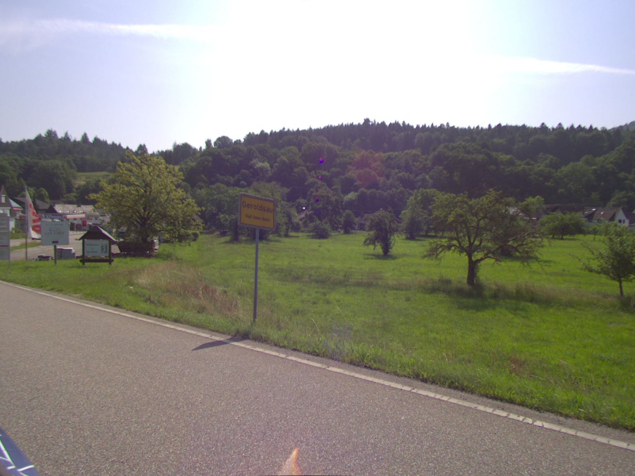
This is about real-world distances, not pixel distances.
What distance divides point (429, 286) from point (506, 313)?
7626 millimetres

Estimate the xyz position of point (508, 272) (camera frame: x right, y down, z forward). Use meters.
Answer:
(16.90, 2.97, 35.42)

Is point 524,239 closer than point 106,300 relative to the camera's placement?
No

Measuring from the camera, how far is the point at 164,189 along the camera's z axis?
39446mm

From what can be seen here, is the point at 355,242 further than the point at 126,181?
Yes

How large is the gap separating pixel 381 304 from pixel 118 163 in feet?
106

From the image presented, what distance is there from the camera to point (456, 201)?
26.7m

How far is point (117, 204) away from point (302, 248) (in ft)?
101

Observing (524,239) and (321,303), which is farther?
(524,239)

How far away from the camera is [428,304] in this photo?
72.9ft

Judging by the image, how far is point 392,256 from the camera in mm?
49712

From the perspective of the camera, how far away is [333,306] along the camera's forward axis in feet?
68.6

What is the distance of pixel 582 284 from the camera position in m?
29.7

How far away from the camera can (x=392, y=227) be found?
5107 centimetres

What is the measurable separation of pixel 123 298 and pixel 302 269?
26.7 metres

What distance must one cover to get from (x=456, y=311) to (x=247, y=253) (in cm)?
3241

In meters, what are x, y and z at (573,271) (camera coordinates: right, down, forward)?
(23.59, 2.98, 37.14)

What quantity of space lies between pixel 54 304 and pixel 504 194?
1019 inches

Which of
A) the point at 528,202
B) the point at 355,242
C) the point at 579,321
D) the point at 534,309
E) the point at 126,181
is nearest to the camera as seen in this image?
the point at 579,321

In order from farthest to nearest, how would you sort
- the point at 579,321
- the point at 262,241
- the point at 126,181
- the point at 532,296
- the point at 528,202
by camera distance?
the point at 262,241
the point at 528,202
the point at 126,181
the point at 532,296
the point at 579,321

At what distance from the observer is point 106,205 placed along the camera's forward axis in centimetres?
3761

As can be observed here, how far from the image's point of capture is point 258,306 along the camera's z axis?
2005cm

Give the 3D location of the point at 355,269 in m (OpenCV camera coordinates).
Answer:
(3.48, 2.86, 36.92)
